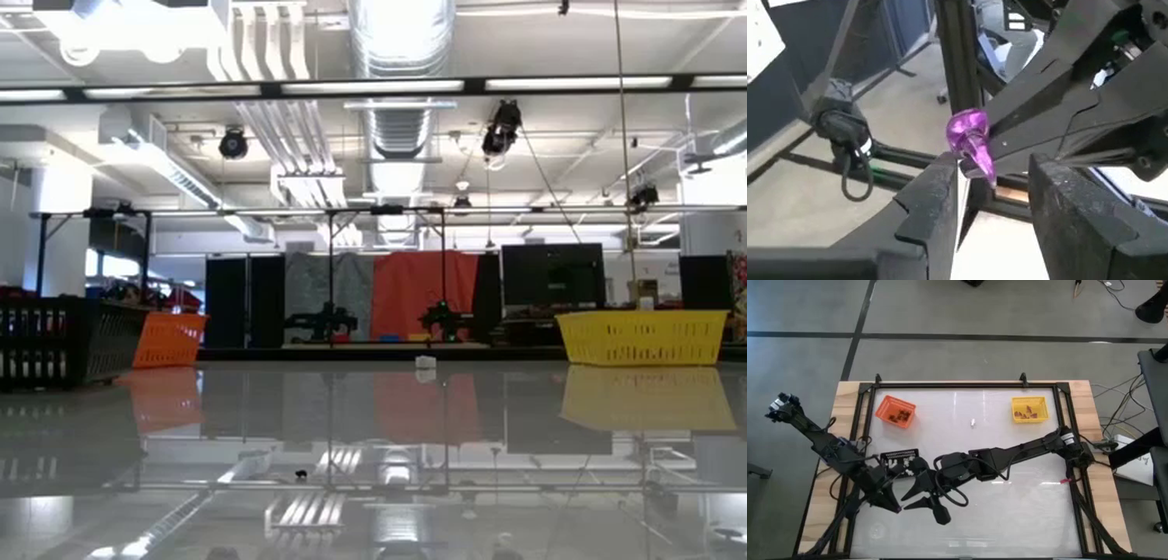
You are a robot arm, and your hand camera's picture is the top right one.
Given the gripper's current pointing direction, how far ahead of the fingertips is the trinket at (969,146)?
around 13 millimeters

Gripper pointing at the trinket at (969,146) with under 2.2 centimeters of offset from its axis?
yes

